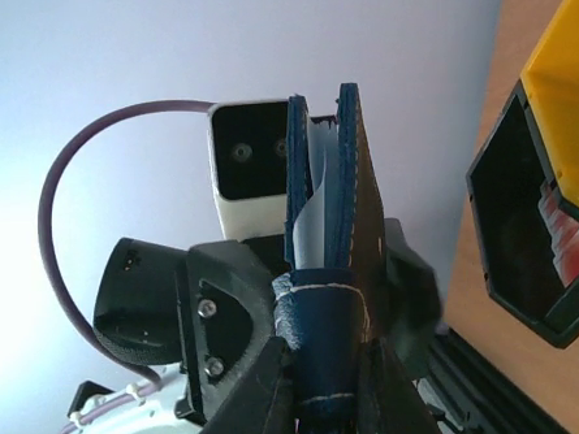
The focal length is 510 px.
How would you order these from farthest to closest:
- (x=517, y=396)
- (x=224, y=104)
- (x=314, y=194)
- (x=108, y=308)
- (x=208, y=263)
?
(x=517, y=396) > (x=108, y=308) > (x=224, y=104) > (x=208, y=263) > (x=314, y=194)

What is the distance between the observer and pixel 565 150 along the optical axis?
1.090 ft

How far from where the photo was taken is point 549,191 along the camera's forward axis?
1.483 feet

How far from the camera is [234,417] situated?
6.4 centimetres

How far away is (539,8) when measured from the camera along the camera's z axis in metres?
0.553

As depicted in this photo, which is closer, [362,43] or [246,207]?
[246,207]

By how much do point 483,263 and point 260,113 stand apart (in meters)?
0.285

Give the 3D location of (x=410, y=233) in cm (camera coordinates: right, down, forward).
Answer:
(18.4, 2.4, 76.7)

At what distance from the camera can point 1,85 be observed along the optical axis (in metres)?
0.729

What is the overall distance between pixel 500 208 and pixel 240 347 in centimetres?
34.7

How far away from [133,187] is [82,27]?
0.789ft

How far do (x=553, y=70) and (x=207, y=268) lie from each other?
0.340 metres

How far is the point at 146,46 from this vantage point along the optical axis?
73.2 centimetres

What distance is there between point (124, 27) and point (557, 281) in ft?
2.121

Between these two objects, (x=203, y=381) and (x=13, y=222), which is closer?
(x=203, y=381)

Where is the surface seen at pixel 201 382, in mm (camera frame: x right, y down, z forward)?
(-34, 64, 203)

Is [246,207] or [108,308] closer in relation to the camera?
[246,207]

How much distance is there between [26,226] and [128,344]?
546 mm

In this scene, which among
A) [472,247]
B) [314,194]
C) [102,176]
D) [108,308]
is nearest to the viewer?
[314,194]

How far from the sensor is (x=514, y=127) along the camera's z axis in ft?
1.416

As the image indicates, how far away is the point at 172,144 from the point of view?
72.7 centimetres

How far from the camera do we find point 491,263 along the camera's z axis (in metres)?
0.419

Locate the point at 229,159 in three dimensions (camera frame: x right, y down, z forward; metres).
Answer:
(-0.025, -0.025, 0.218)
